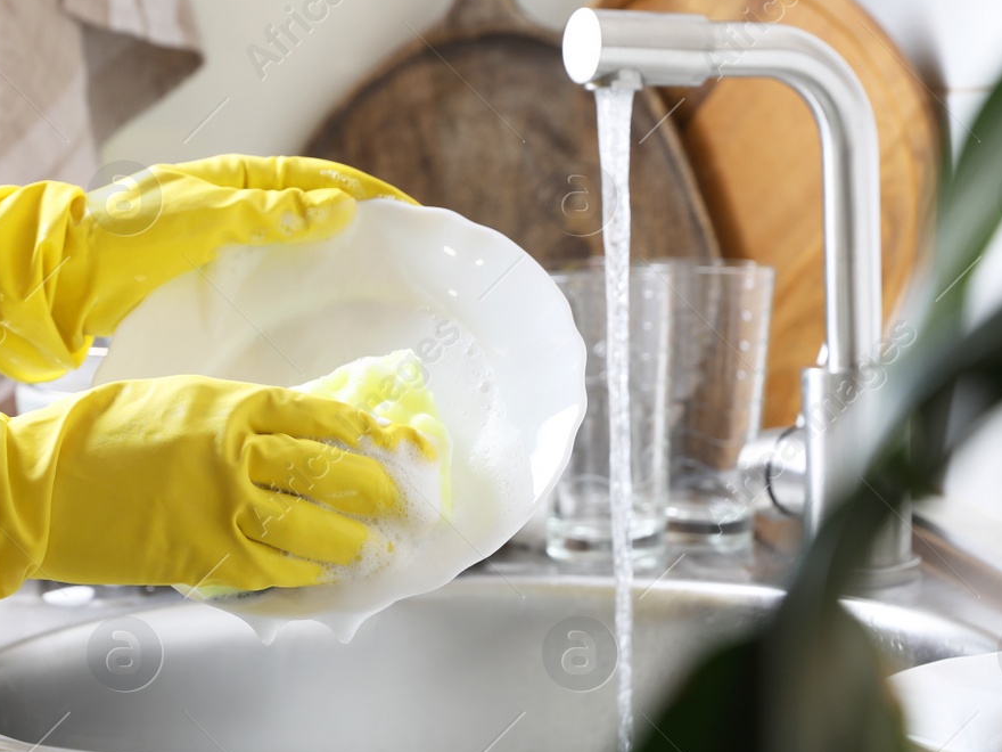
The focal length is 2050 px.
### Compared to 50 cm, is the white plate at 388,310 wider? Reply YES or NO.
NO

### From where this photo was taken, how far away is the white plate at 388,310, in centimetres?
96.7 cm

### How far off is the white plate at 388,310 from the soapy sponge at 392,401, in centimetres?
10.7 cm

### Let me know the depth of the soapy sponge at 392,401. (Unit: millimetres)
870 mm

